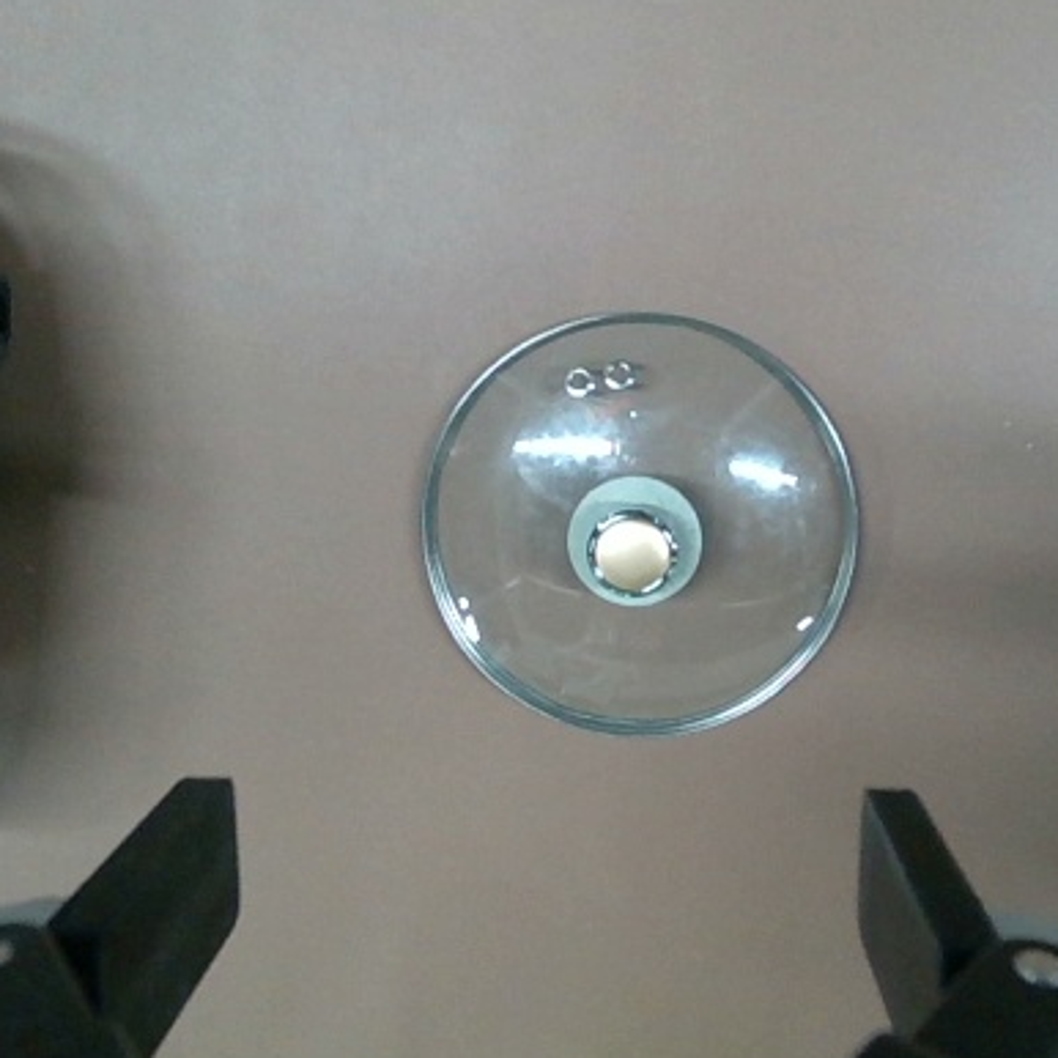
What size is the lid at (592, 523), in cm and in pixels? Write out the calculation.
Real span ≈ 24.2 cm
Edge pixels: (423, 523), (856, 523)
Apparent span = 856 - 423 = 433 px
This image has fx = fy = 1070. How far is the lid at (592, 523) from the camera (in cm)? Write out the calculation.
Distance = focal length × real span / apparent span = 1070 × 24.2 / 433 = 59.8 cm
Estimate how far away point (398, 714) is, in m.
0.618
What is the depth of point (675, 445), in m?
0.587
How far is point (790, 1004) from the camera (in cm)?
63.9
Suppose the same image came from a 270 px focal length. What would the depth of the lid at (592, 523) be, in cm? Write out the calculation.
Distance = focal length × real span / apparent span = 270 × 24.2 / 433 = 15.1 cm
